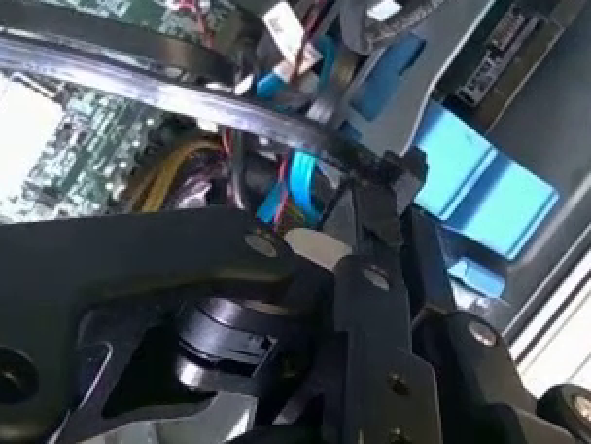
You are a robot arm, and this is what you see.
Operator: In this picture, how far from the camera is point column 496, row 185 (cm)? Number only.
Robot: 22.5
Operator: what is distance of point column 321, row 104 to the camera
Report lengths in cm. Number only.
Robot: 24.5
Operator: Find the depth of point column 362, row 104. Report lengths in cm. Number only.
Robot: 24.6
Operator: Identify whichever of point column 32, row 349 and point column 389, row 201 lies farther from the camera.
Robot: point column 389, row 201
